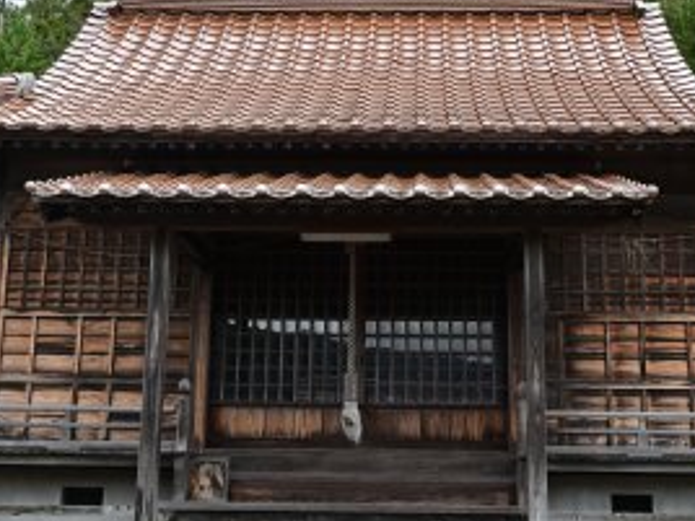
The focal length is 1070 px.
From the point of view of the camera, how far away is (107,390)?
38.8 ft

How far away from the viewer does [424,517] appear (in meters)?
10.4

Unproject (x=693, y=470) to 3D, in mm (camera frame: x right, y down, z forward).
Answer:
(3455, 2090, 10650)

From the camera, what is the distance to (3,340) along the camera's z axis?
474 inches

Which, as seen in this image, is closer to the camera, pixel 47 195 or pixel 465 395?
pixel 47 195

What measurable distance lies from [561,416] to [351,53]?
5913 mm

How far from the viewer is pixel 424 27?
48.5 feet

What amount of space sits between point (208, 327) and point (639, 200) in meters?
4.94

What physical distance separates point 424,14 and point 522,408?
7.01 metres

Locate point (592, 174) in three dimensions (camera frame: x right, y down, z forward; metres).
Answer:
(2.57, -0.90, 11.09)

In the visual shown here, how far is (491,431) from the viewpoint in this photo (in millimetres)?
11545

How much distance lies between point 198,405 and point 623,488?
4.54 meters

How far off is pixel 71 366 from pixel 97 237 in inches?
57.6

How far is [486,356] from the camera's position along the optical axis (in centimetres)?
1168

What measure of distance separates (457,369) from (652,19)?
5.96 m

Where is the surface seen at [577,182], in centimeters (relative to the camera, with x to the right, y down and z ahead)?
(212, -72, 979)

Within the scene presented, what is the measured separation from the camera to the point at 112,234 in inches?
479

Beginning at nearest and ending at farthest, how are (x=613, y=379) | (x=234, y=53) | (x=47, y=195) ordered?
(x=47, y=195), (x=613, y=379), (x=234, y=53)

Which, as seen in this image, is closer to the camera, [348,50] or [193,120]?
[193,120]

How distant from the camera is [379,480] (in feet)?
36.4

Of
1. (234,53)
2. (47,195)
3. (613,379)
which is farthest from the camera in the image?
(234,53)

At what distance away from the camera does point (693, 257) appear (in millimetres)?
11551
